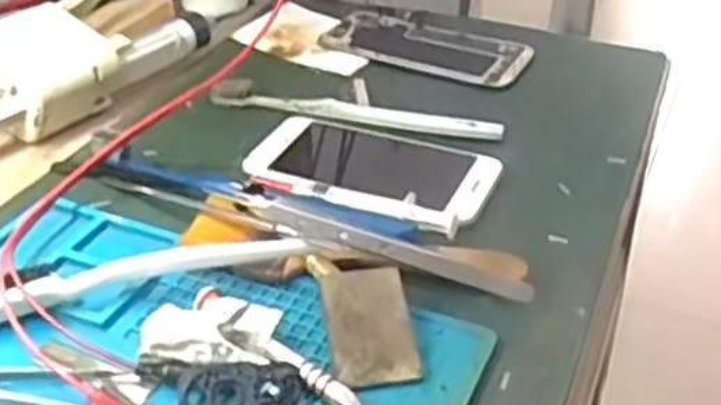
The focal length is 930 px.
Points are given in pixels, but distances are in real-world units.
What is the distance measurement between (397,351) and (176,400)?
0.09 m

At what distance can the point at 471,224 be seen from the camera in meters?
0.47

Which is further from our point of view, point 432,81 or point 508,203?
point 432,81

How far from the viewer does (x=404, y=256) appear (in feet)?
1.40

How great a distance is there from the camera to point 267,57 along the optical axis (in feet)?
2.07

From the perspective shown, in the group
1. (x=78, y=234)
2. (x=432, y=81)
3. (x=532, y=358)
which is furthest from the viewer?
(x=432, y=81)

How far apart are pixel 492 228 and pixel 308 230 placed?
98mm

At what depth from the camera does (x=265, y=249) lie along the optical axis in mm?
430

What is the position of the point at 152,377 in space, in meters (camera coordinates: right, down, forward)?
(-0.083, 0.070, 0.381)

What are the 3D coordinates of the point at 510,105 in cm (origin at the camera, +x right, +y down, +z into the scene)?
(9.3, -6.1, 57.0)

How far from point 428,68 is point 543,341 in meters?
0.28

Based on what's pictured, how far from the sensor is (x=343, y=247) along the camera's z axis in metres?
0.43

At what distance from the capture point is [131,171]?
50.2cm

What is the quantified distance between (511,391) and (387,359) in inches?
2.06

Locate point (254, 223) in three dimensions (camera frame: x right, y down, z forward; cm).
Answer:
(-5.1, 1.0, 45.1)

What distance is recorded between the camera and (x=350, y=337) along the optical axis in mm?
394

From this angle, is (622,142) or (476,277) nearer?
(476,277)

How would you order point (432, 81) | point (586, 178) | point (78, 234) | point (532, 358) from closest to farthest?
point (532, 358) → point (78, 234) → point (586, 178) → point (432, 81)

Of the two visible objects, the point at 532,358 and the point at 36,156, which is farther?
the point at 36,156

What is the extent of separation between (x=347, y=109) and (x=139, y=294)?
19.5 centimetres

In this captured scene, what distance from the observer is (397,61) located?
64.1cm

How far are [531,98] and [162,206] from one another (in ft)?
0.80

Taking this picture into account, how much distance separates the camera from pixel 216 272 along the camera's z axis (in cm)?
43.4
